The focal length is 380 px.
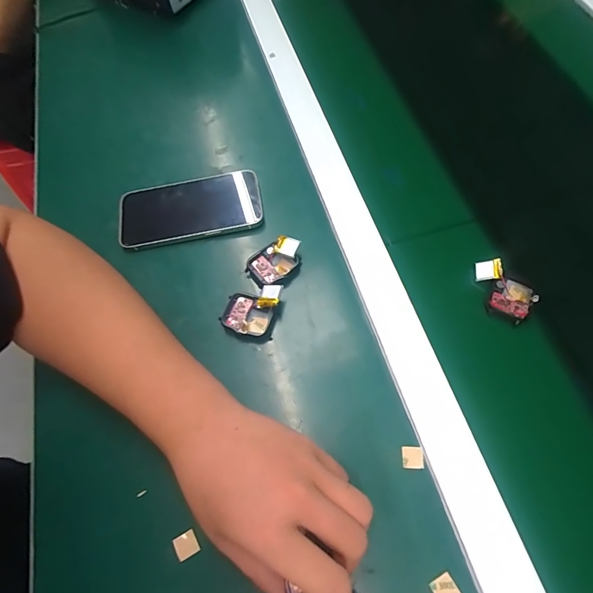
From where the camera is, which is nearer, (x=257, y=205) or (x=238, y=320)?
(x=238, y=320)

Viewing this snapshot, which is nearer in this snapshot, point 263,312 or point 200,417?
point 200,417

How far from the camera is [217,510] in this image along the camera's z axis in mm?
222

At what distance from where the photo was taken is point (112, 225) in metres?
0.399

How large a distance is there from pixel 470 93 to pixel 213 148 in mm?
1516

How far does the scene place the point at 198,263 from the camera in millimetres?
375

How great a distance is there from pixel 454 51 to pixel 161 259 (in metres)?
1.549

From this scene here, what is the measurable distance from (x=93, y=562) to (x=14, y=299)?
0.198m

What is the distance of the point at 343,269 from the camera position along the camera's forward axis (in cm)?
41.4

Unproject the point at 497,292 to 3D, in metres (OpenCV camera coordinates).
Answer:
(0.179, -0.003, 0.339)

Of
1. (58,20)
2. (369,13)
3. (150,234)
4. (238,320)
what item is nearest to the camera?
(238,320)

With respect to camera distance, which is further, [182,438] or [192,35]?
[192,35]

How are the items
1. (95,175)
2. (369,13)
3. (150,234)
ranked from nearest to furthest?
1. (150,234)
2. (95,175)
3. (369,13)

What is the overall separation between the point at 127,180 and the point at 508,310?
0.417m

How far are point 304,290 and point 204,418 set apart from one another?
0.201 metres

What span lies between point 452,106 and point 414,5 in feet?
1.321

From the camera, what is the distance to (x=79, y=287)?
29.0 centimetres

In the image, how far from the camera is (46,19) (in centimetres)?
56.3

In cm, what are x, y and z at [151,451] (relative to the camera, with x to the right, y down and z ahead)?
(-11.4, 12.2, 29.7)

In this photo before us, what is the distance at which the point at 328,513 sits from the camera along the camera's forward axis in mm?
220

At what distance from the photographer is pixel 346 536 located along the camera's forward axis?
8.60 inches

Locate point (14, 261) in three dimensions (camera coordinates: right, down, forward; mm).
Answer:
(-211, -26, 284)

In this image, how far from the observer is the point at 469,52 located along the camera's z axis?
4.687ft
